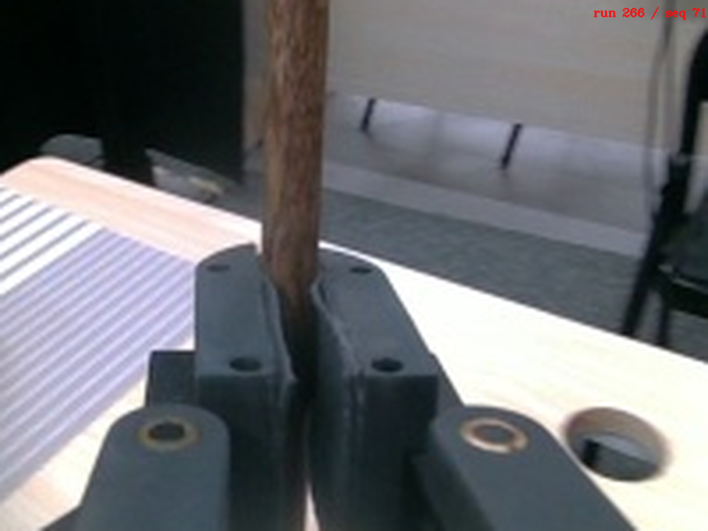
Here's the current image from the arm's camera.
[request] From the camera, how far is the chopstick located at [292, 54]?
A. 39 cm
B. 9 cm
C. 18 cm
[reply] B.
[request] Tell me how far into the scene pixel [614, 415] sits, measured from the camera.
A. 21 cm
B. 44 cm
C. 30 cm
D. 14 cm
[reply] B.
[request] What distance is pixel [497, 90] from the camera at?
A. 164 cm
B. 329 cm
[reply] A.
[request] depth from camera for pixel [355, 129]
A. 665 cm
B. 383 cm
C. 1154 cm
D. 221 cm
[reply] D.
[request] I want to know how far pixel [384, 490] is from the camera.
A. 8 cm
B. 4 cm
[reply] A.
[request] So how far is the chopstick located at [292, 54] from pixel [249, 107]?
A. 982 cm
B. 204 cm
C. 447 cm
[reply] B.
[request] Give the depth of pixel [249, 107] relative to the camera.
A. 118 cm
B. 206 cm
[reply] B.
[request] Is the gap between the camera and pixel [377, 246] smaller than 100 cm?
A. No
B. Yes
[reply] A.
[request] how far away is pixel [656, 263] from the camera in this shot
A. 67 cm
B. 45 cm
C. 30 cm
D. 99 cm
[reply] D.
